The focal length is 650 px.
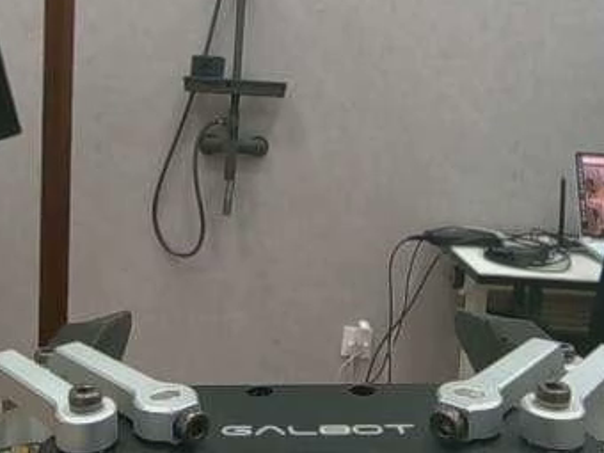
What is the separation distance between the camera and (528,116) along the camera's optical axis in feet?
6.326

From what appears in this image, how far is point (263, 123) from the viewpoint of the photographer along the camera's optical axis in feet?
6.131

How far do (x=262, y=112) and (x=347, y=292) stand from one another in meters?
0.595

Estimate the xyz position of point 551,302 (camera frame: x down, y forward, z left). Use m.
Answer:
(0.171, 1.574, -0.573)

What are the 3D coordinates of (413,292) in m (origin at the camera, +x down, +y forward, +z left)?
(0.187, 1.969, -0.322)

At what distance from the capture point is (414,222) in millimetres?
1964

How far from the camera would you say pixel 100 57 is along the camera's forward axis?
1787 millimetres

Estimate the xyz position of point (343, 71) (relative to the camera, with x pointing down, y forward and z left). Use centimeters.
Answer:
(-45.2, 185.8, -12.1)

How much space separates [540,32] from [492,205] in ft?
1.712

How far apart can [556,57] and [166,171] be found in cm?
119.1

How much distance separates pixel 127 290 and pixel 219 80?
27.37 inches

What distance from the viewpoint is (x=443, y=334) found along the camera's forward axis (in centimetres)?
198.8

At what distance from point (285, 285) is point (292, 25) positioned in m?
0.768

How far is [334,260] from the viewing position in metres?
1.968

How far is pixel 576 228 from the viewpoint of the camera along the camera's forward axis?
1.951 meters

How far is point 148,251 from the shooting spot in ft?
6.285

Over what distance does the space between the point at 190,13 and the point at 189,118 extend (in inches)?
11.97

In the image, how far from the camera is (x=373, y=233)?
1.960m
